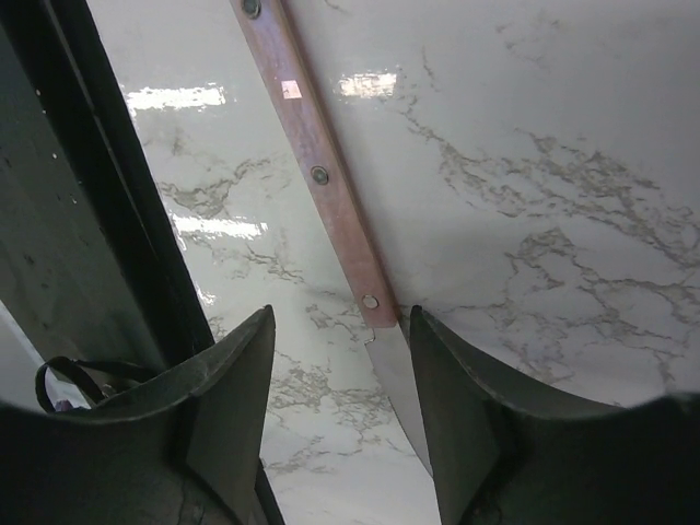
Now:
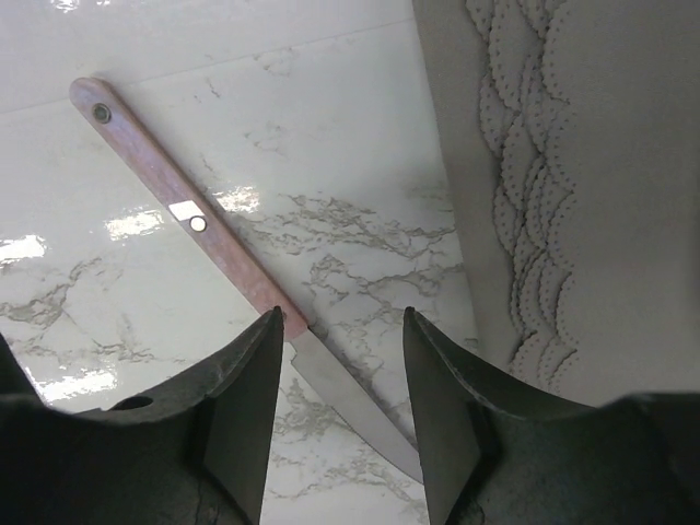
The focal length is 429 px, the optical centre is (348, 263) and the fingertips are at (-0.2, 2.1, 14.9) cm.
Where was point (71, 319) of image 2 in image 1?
[229, 218]
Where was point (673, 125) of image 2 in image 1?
out of view
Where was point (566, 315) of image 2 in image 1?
out of view
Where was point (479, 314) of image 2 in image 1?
out of view
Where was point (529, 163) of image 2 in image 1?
out of view
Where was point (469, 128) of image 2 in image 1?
out of view
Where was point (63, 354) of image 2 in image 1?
[218, 250]
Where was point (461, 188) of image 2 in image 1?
out of view
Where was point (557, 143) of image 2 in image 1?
out of view
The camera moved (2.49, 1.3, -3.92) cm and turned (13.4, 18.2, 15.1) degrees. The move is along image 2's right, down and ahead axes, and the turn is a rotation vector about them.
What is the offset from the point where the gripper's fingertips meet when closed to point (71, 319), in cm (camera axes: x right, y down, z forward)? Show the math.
Same point in image 1: (229, 218)
Lens distortion: small
Corrected for the turn = (229, 218) rotated by (-13.4, -18.2, -15.1) degrees = (65, 378)
Shift in y = 378 - 319 = 59 px
Pixels from centre = 378 - 263 = 115 px
Depth = (focal length * move down - pixels from centre * move ahead) / shift = (429 * 1.3 - 115 * (-3.92)) / 59 = (557.7 - (-450.8)) / 59 = 1008.5 / 59 = 17.1 cm
Right of the camera ≈ -11.2 cm
Down from the camera ≈ 2.3 cm
From the fingertips = (right, down, depth) - fingertips = (-11.2, 2.3, 17.1) - (-0.2, 2.1, 14.9) = (-11.0, 0.2, 2.2) cm
Between the fingers? no
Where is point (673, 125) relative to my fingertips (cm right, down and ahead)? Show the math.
Same point in image 1: out of view, so can't triangulate
Estimated depth ≈ 14.3 cm
Right of the camera ≈ 11.0 cm
Down from the camera ≈ -4.7 cm
From the fingertips = (right, down, depth) - fingertips = (11.0, -4.7, 14.3) - (-0.2, 2.1, 14.9) = (11.2, -6.8, -0.6) cm
Between the fingers? no
